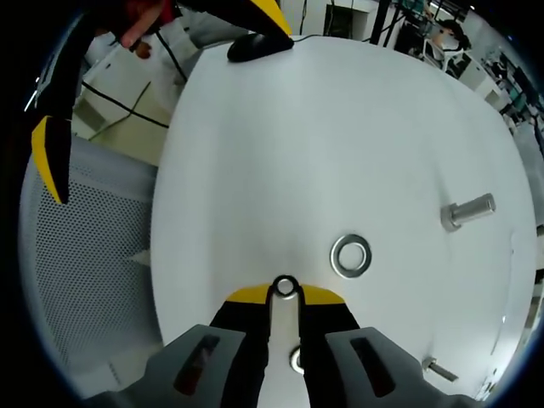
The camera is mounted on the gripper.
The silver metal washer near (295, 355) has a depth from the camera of 110 millimetres.
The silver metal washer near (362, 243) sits 131 millimetres from the camera.
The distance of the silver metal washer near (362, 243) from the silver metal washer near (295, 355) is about 108 millimetres.
